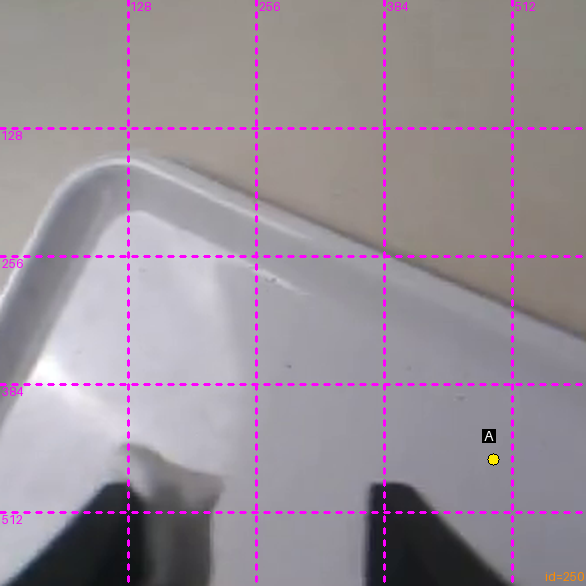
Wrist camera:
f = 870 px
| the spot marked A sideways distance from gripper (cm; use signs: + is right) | +6.1 |
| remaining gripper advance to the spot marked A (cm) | 9.5 |
